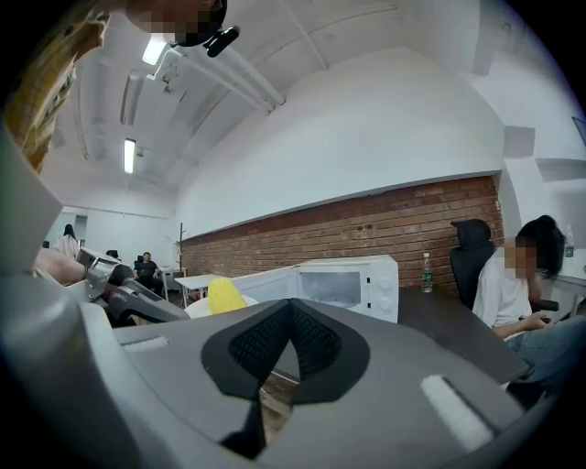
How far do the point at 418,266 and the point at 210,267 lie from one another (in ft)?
8.813

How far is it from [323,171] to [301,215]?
1.393 ft

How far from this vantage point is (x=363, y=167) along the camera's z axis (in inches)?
33.33

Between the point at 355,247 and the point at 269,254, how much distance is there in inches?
33.10

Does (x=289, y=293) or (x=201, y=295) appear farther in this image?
(x=201, y=295)

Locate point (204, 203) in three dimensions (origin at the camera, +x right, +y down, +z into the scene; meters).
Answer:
(-1.514, -0.479, 2.093)

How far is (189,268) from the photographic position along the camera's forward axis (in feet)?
9.016

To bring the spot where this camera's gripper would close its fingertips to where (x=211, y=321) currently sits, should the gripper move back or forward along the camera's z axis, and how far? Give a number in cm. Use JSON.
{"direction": "back", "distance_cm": 4.0}

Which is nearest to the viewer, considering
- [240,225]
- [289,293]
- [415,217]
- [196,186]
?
[289,293]

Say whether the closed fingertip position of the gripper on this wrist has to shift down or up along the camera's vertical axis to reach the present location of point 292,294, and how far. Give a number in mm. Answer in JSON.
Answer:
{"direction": "down", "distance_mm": 240}

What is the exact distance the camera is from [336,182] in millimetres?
947

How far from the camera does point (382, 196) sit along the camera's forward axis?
2.911 feet

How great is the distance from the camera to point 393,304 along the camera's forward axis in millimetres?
401

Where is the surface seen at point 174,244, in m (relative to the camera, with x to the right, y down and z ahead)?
(-3.405, 0.346, 3.226)

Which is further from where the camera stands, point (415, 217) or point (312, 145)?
point (312, 145)

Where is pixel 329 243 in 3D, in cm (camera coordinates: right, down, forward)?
(28.3, 9.0, 108.6)

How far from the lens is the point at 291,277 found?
622 millimetres

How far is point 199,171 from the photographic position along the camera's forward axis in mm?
2459

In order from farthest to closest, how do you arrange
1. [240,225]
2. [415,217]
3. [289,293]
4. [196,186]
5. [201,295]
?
1. [196,186]
2. [240,225]
3. [201,295]
4. [415,217]
5. [289,293]

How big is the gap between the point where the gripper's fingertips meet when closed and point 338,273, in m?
0.605

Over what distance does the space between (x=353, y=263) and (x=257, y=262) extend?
1.187 meters

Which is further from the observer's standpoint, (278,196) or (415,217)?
(278,196)

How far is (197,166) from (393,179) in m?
3.544

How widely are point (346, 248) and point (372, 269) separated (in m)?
0.551

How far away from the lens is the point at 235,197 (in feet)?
5.203

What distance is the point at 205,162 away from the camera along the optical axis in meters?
2.313

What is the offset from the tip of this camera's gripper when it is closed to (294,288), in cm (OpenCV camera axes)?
(1.0, 21.4, 52.4)
